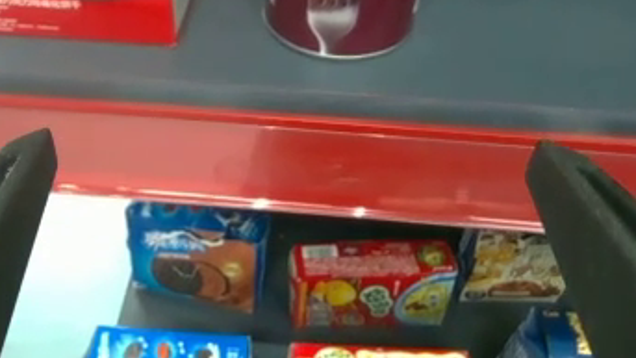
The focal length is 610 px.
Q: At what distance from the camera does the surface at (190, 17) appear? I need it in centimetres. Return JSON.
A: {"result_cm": 25.6}
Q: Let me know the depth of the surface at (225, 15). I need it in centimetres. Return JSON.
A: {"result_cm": 25.7}
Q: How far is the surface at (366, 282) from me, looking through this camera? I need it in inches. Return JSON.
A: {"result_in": 21.0}
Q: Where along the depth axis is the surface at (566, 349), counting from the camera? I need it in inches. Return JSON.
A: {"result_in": 16.9}
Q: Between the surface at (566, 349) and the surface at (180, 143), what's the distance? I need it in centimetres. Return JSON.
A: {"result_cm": 32.3}
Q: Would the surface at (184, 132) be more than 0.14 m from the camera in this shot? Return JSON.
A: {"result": true}
